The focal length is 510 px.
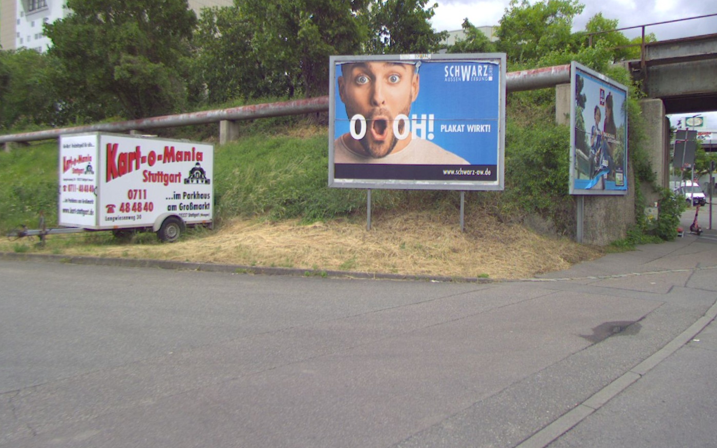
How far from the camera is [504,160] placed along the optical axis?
41.6 feet

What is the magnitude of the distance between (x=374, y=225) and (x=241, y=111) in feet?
38.7

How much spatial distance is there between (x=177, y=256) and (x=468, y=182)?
6049mm

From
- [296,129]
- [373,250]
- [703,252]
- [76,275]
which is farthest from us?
[296,129]

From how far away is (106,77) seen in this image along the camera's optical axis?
81.2ft

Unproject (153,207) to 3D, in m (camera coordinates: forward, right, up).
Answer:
(11.31, -4.57, 0.35)

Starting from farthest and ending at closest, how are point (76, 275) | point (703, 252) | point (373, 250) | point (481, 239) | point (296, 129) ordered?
1. point (296, 129)
2. point (703, 252)
3. point (481, 239)
4. point (373, 250)
5. point (76, 275)

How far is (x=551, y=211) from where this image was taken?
458 inches

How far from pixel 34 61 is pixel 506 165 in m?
57.5

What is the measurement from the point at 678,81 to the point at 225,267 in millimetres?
15454

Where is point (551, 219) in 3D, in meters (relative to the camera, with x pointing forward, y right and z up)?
(11.67, 4.41, 0.10)

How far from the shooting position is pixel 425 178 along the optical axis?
36.8 ft

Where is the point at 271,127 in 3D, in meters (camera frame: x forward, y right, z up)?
(20.85, -3.64, 3.85)

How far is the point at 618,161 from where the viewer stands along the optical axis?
13112mm

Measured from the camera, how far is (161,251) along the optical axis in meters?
9.49

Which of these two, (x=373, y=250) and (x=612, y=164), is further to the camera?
(x=612, y=164)

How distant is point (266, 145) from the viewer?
17.4m

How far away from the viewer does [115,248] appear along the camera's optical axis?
10.1 metres

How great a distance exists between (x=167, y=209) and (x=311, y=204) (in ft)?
10.9

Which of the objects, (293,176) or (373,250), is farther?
(293,176)

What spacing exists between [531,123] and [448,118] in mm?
3900

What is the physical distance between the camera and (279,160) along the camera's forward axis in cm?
1511

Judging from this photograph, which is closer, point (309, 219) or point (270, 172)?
point (309, 219)
